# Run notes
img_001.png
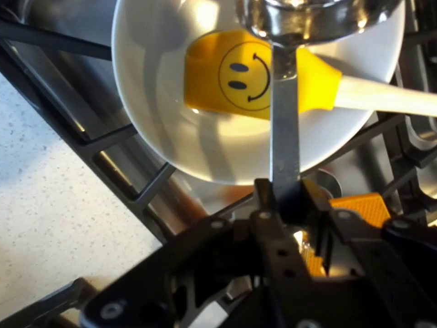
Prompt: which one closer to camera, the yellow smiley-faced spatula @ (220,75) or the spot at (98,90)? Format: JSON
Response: {"value": "yellow smiley-faced spatula @ (220,75)"}

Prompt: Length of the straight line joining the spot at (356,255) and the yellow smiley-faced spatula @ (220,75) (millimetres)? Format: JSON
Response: {"value_mm": 178}

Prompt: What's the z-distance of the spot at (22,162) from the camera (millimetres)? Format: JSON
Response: {"value_mm": 315}

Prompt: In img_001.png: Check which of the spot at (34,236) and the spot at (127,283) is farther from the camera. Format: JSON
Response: {"value": "spot at (34,236)"}

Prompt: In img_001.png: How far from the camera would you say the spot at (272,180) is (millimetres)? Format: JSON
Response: {"value_mm": 159}

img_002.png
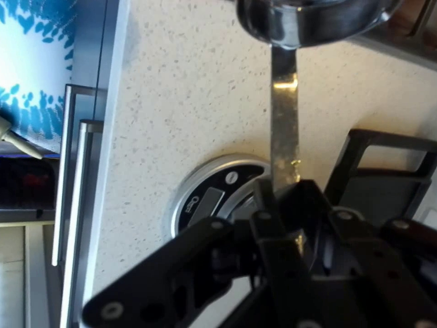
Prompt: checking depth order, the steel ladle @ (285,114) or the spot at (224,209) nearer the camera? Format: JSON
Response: {"value": "steel ladle @ (285,114)"}

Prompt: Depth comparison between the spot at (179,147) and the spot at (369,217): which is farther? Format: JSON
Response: {"value": "spot at (369,217)"}

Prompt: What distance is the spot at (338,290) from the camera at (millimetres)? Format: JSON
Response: {"value_mm": 90}

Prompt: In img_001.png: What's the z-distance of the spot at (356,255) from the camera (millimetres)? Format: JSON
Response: {"value_mm": 95}

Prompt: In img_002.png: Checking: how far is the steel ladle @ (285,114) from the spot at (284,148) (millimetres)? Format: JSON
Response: {"value_mm": 17}

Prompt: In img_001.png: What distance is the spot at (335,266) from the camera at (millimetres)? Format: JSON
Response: {"value_mm": 112}

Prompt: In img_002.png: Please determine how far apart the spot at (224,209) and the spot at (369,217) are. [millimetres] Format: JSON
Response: {"value_mm": 295}

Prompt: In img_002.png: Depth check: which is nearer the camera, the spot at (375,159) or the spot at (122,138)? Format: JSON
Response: {"value": "spot at (122,138)"}

